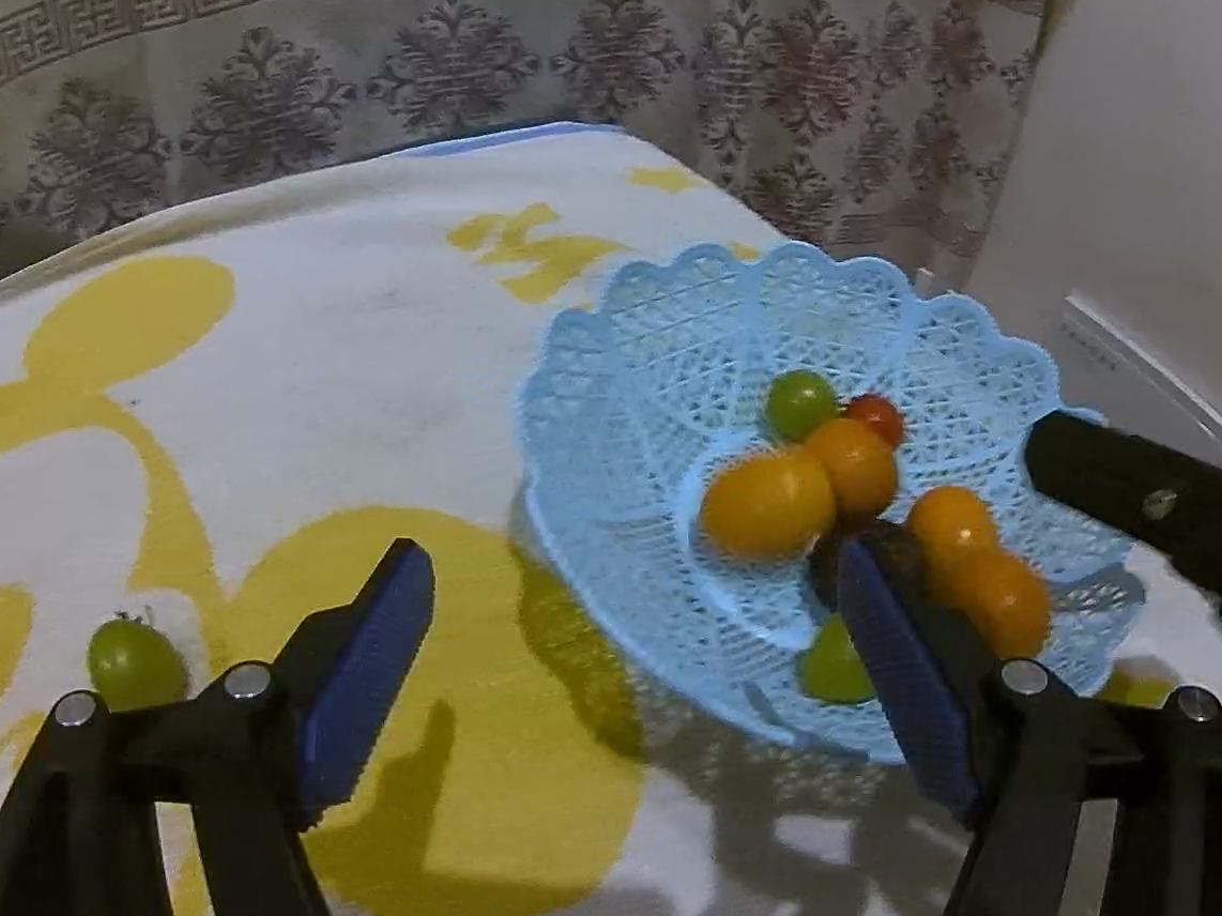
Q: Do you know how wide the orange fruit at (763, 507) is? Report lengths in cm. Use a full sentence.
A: The orange fruit at (763, 507) has a width of 4.1 cm.
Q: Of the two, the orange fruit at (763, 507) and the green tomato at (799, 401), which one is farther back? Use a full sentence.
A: Seen from the camera, of the orange fruit at (763, 507) and the green tomato at (799, 401) the further one is the green tomato.
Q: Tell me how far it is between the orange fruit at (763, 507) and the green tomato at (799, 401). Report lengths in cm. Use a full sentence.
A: The distance separating the orange fruit at (763, 507) and the green tomato at (799, 401) is roughly 7.3 cm.
